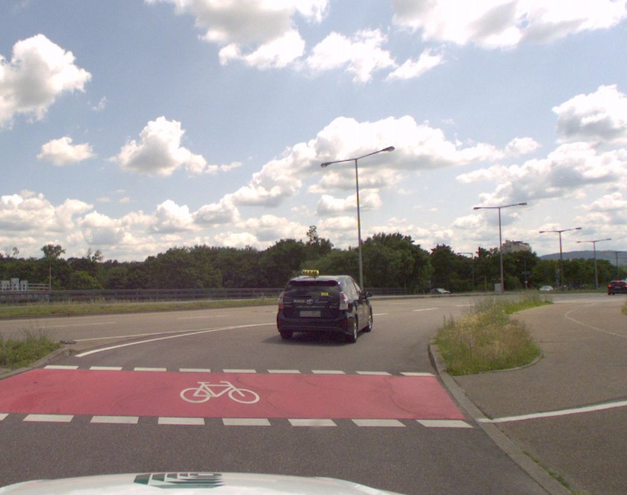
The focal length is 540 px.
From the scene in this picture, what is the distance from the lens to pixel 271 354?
1059cm

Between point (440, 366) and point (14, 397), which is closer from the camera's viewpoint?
point (14, 397)

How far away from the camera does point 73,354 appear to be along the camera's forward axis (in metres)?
8.95

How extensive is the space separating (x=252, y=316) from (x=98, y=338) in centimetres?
957

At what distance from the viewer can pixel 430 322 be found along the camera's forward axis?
63.7 ft

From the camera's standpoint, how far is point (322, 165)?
4287 cm

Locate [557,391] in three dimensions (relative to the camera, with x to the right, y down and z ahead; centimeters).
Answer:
(295, 183, 785)

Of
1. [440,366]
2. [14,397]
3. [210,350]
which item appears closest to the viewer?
[14,397]

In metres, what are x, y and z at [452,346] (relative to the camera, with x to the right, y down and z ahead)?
(2.35, 1.79, 10.70)

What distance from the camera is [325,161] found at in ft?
139

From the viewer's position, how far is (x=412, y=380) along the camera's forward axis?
8.56 metres

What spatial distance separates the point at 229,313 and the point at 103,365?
1405 cm

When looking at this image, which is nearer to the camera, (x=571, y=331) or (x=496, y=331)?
(x=496, y=331)

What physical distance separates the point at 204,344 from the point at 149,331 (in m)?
2.91

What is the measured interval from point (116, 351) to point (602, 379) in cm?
760

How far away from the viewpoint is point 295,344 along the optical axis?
40.2 ft

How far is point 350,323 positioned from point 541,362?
356cm

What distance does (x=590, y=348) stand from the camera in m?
11.7

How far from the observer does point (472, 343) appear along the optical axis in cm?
1128

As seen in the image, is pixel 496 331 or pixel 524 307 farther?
pixel 524 307

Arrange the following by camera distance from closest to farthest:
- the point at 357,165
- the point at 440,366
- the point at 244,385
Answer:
the point at 244,385, the point at 440,366, the point at 357,165

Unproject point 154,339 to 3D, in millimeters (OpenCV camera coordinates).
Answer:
(-3684, 2105, 11963)

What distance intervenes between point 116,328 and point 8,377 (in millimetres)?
7732
